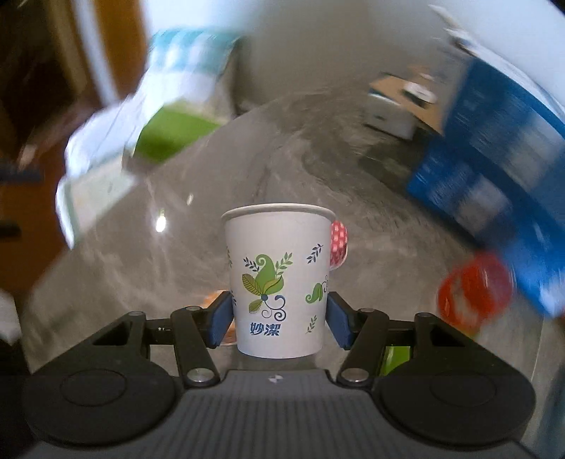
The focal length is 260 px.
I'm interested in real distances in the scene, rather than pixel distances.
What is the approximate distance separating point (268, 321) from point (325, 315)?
3.3cm

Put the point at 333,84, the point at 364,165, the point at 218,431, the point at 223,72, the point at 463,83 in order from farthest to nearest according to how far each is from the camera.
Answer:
the point at 223,72, the point at 333,84, the point at 364,165, the point at 463,83, the point at 218,431

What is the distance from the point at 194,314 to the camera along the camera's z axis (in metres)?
0.098

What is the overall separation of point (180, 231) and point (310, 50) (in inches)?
20.74

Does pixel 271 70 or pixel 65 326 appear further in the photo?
pixel 271 70

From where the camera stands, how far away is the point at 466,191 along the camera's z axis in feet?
0.833

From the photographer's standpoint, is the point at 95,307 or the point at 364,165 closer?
the point at 95,307

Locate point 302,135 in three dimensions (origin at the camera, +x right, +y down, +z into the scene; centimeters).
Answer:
(3.7, -15.1, 38.4)

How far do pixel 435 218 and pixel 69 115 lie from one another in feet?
7.908

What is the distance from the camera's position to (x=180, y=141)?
0.419m

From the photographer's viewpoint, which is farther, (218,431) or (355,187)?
(355,187)

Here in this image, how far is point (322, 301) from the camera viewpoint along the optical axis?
0.123 m

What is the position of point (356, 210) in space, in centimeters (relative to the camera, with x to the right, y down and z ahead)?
(9.3, -2.9, 30.6)

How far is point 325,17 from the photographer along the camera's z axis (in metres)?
0.426

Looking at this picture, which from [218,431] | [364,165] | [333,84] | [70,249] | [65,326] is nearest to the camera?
[218,431]

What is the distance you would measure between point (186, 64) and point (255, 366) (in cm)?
80.4

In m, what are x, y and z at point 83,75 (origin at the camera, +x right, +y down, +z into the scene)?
(-1.572, -1.285, 1.385)

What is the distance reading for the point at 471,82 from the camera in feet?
0.552

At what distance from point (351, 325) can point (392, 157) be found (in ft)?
1.120

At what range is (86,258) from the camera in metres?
0.254

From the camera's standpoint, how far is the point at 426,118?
0.791 feet

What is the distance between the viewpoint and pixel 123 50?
132.5 cm

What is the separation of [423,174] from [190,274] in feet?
0.972
